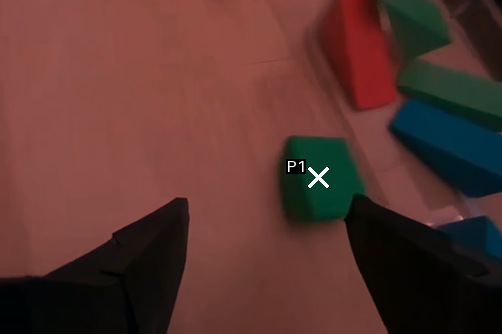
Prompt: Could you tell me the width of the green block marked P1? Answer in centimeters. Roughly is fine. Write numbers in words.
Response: four centimetres

